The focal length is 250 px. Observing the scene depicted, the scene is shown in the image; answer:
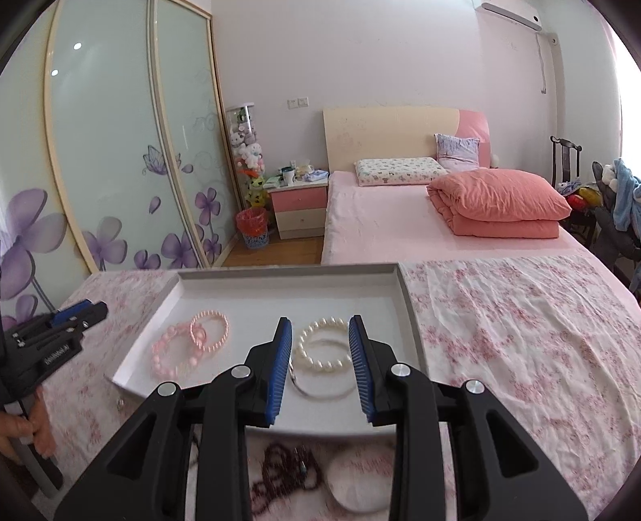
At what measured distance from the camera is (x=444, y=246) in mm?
932

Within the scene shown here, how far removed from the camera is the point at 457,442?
0.05 m

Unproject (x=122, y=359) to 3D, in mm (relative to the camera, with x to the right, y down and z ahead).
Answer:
(-235, 117, 208)

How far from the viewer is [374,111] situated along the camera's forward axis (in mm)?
1714

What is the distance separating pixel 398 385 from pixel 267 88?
2.26m

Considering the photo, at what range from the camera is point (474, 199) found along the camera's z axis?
0.87 metres

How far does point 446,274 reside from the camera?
1.044 ft

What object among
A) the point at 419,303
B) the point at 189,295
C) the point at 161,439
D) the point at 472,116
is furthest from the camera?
the point at 472,116

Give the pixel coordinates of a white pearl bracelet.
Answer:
[321, 363]

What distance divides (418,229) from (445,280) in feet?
2.70

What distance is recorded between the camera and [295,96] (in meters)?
1.74

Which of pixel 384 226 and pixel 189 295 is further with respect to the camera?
pixel 384 226

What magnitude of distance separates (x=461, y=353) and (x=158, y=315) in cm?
37.4

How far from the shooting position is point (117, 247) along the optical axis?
0.89m

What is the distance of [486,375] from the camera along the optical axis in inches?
7.06

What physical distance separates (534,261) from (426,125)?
1.86m

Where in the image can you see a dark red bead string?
[281, 476]

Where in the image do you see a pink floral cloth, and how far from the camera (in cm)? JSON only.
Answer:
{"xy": [523, 322], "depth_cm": 21.7}

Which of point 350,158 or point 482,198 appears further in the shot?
point 350,158

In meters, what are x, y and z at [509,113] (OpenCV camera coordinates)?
(1.805, -1.401, 1.546)

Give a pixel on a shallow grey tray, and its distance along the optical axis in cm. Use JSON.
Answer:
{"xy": [410, 318], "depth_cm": 23.3}
